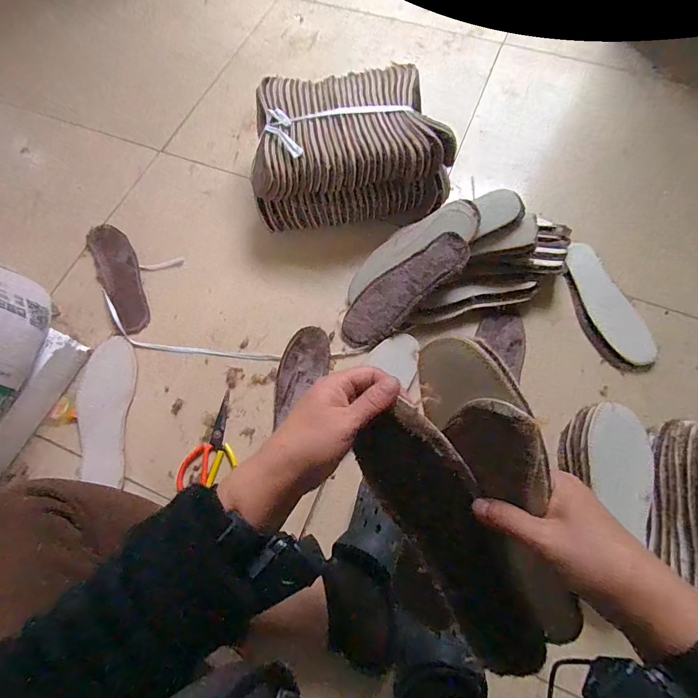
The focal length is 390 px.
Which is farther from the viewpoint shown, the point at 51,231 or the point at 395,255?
the point at 51,231

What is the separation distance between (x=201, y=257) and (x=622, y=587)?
76.8 cm

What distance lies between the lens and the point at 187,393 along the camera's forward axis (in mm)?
661

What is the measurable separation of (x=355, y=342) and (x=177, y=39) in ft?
3.316

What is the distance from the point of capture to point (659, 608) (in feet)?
0.718

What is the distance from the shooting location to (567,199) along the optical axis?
79.7 cm

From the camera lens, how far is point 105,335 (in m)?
0.714

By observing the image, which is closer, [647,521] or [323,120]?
[647,521]

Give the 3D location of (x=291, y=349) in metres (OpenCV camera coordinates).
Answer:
(-0.097, 0.001, 0.668)

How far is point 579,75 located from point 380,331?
0.784 metres

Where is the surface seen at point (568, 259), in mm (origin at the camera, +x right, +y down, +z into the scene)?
(389, -158, 696)

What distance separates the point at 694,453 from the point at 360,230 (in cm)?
60.5

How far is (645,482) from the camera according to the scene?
1.743ft

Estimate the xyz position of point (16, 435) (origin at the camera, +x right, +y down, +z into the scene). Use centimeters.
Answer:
(-50.3, 13.1, 59.5)

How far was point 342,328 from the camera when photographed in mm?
683

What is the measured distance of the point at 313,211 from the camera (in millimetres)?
718

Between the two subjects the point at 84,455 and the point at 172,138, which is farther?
the point at 172,138

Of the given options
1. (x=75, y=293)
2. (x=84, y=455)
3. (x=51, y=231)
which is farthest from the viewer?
(x=51, y=231)

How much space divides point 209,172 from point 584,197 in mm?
786

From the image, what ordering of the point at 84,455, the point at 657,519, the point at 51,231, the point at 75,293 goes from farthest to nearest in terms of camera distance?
the point at 51,231
the point at 75,293
the point at 84,455
the point at 657,519

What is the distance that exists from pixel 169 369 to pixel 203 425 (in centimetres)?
12.2

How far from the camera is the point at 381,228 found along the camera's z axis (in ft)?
2.480

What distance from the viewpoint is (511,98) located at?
2.912 feet
